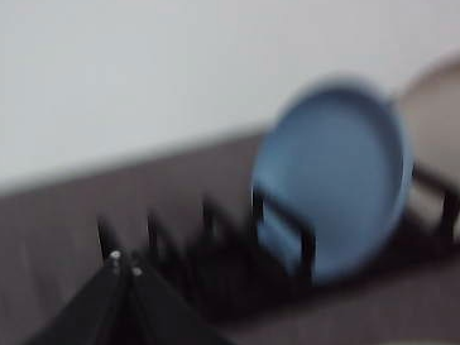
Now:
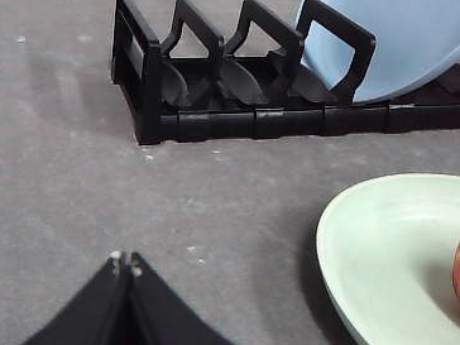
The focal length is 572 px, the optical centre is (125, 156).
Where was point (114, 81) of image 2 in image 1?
hidden
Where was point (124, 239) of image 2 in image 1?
out of view
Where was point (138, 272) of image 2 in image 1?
on the gripper
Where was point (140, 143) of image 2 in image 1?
out of view
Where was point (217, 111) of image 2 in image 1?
hidden
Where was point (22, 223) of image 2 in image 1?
out of view
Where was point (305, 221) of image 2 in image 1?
out of view
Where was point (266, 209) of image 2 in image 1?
out of view
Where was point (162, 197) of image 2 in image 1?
out of view
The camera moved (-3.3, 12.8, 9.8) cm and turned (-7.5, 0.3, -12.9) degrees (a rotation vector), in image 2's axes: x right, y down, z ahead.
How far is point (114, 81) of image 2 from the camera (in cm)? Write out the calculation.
Match in image 1: hidden, so can't triangulate
Depth by eye ~ 50.7 cm
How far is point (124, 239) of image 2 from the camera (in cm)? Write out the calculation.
Match in image 1: out of view, so can't triangulate
Depth by eye ~ 33.0 cm
